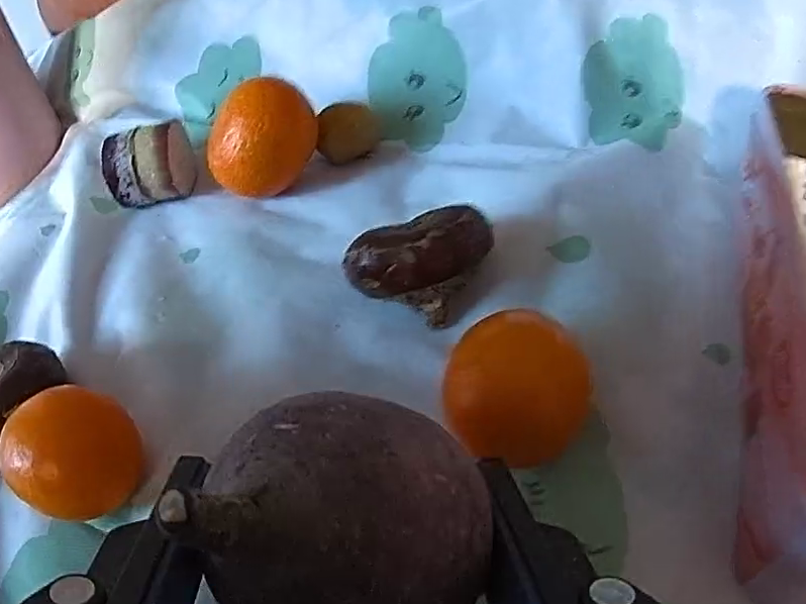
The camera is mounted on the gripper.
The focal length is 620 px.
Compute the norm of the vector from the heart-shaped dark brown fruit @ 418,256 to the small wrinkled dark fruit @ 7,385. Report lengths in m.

~0.122 m

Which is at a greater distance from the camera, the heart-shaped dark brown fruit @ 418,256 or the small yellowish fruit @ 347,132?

the small yellowish fruit

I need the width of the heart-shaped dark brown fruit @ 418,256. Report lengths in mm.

~28 mm

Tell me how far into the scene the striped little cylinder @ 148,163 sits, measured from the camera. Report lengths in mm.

~234 mm

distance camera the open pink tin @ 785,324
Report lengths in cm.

~11.1 cm

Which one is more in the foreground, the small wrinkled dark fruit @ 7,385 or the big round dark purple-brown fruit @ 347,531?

the big round dark purple-brown fruit

